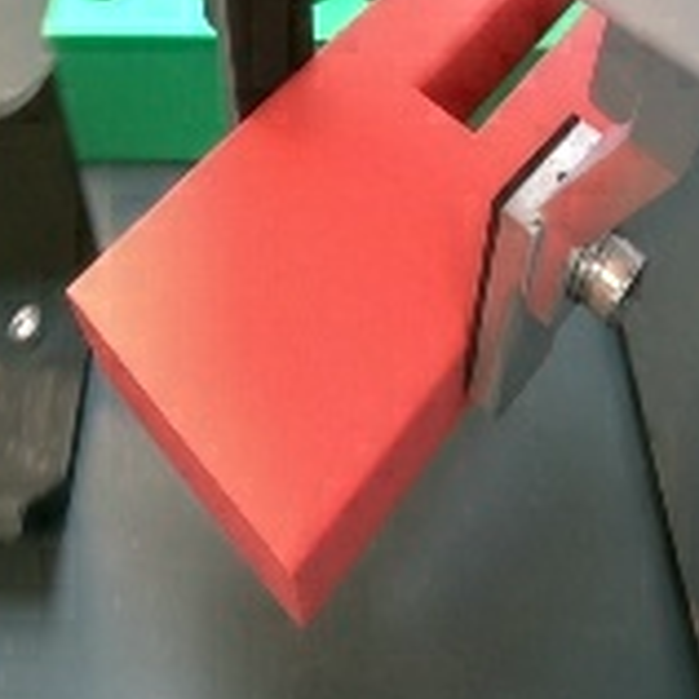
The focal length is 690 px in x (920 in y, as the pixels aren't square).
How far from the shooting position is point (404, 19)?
0.573 feet

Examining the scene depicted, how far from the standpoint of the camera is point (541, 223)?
0.366 feet

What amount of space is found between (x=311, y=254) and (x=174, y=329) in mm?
30

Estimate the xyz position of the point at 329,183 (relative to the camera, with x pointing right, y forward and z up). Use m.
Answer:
(-0.004, 0.152, 0.027)

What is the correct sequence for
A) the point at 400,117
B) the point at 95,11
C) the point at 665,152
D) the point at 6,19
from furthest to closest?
the point at 6,19, the point at 95,11, the point at 400,117, the point at 665,152

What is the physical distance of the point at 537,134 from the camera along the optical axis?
0.512 feet

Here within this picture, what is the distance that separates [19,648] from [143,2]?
0.629 feet

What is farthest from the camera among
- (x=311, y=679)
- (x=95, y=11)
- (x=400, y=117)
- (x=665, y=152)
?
(x=95, y=11)

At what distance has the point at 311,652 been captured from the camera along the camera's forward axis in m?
0.215

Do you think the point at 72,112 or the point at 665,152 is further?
the point at 72,112

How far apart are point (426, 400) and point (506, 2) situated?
0.093 metres

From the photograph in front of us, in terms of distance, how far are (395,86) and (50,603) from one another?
0.527 ft

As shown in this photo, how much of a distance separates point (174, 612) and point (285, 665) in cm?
3.8

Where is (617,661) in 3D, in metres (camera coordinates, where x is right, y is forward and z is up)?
(0.086, 0.218, -0.075)

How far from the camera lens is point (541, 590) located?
228mm

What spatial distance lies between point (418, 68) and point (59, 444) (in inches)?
6.09

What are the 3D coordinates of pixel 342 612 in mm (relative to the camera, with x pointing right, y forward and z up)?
(-2, 222, -64)

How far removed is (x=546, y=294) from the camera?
4.73 inches

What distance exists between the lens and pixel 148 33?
274mm

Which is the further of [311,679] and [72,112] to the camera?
[72,112]

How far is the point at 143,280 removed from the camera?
0.143 metres

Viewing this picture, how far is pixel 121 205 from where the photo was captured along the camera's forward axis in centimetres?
30.0

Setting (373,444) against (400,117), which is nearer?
(373,444)
